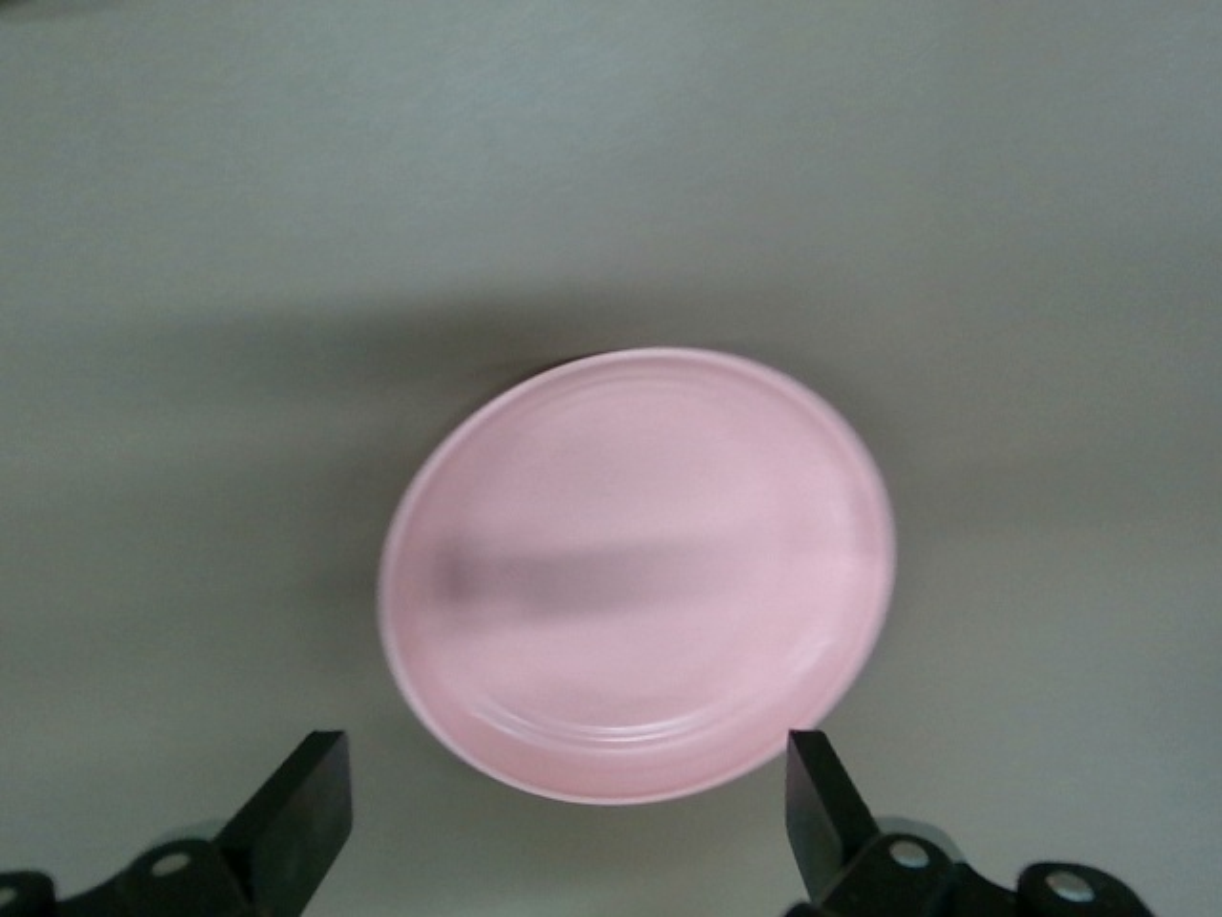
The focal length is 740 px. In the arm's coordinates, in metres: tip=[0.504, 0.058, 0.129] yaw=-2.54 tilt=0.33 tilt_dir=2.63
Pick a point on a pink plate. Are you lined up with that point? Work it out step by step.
Pink plate: pixel (638, 562)
Where the gripper would land: (537, 501)
Gap right in the image ≈ 0.040 m
Gap up in the image ≈ -0.031 m
Image right, in the arm's axes = (cos(yaw), sin(yaw)) = (cos(-2.54), sin(-2.54)) = (-0.824, -0.566)
Image up, in the arm's axes = (-sin(yaw), cos(yaw)) = (0.566, -0.824)
Move = gap right * image right + gap up * image up = 0.040 * (-0.824, -0.566) + (-0.031) * (0.566, -0.824) = (-0.051, 0.003) m
New position = tip + move = (0.504, 0.058) + (-0.051, 0.003) = (0.453, 0.061) m
Distance to move = sqrt((-0.051)^2 + 0.003^2) = 0.051 m
Lined up (within 0.02 m)? 0.051 >= 0.02, so no
